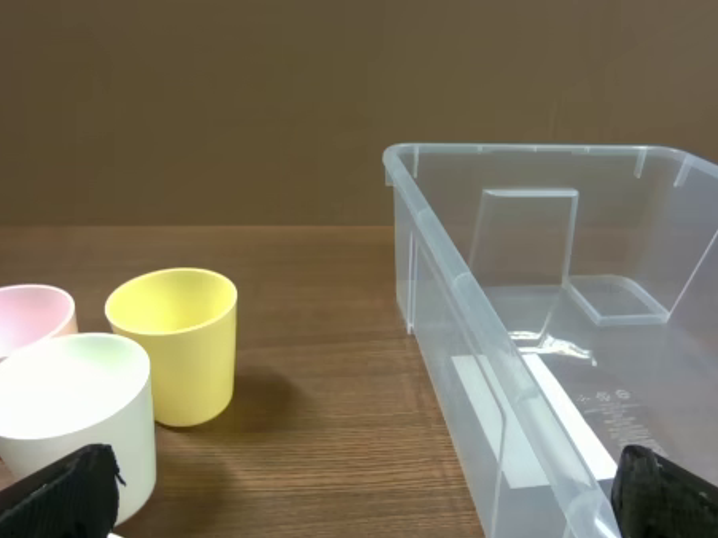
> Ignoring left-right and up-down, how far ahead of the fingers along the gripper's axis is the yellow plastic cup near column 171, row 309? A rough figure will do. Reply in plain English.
The yellow plastic cup near column 171, row 309 lies ahead of the gripper tips, along the gripper axis, by 236 mm.
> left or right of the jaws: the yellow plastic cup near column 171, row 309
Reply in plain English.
The yellow plastic cup near column 171, row 309 lies to the gripper's left.
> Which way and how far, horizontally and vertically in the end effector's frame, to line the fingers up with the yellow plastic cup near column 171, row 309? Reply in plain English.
Aligning the claw with the yellow plastic cup near column 171, row 309 in the tool frame takes 133 mm to the left and 95 mm down.
